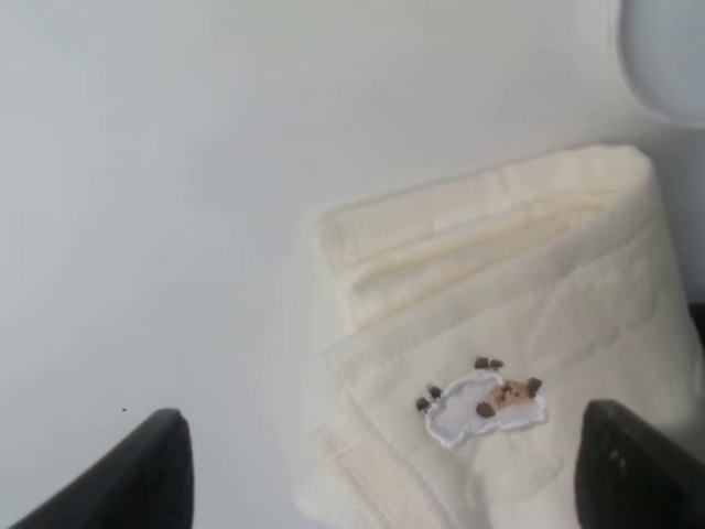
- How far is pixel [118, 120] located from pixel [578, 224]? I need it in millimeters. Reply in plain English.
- They're about 162 millimeters apart.
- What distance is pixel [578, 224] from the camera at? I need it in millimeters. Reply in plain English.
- Somewhere near 238 millimeters.
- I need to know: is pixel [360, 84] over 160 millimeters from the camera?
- yes
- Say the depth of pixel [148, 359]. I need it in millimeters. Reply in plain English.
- 248 millimeters, roughly.
